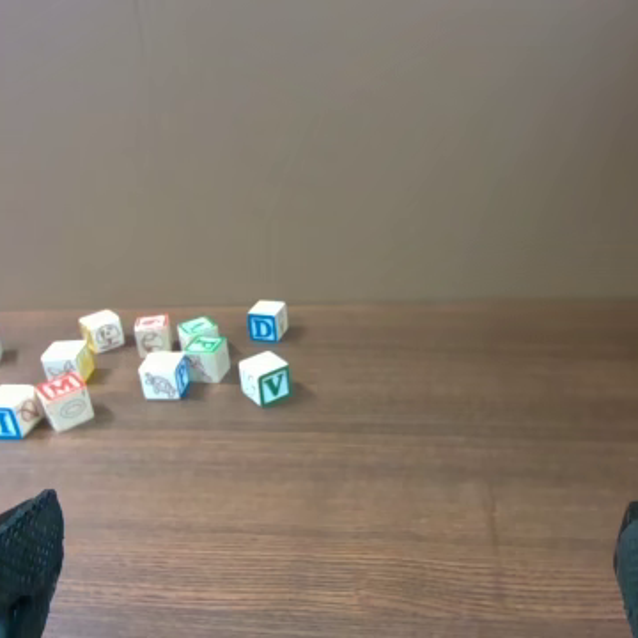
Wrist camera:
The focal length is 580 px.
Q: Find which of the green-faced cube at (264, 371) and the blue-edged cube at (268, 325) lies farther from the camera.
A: blue-edged cube
